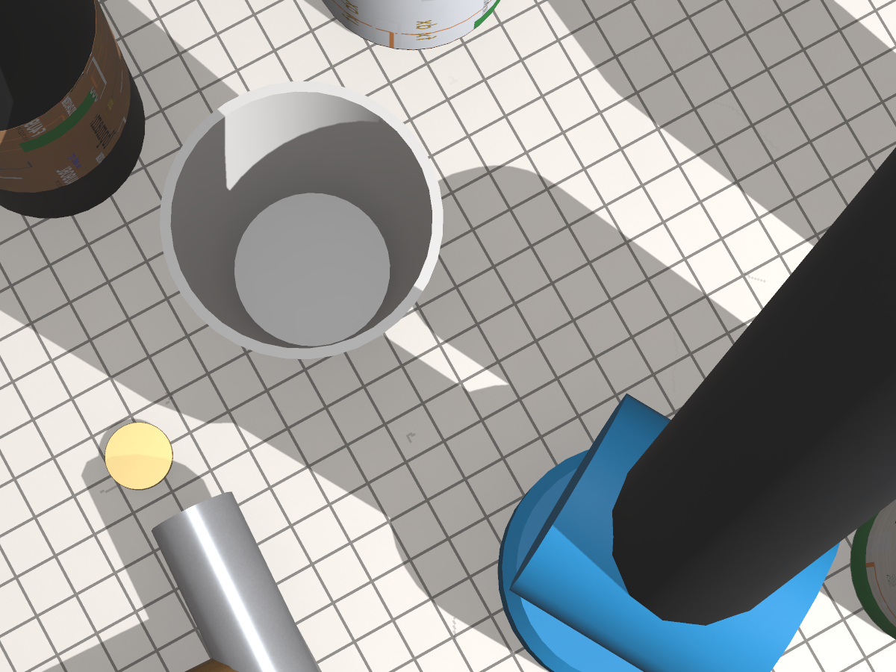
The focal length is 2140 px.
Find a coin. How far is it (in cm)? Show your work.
Pixel: (138, 455)
Edges: (123, 486), (154, 425)
Apparent size = √((154 - 123)² + (486 - 425)²) = 68 px
Real size ≈ 2.1 cm
Depth = focal length · real size / apparent size = 2140 · 2.1 / 68 = 66.1 cm
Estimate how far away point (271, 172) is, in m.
0.649
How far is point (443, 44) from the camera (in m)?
0.681
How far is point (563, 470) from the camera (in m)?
0.635
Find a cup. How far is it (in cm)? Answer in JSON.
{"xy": [301, 219], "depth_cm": 67.3}
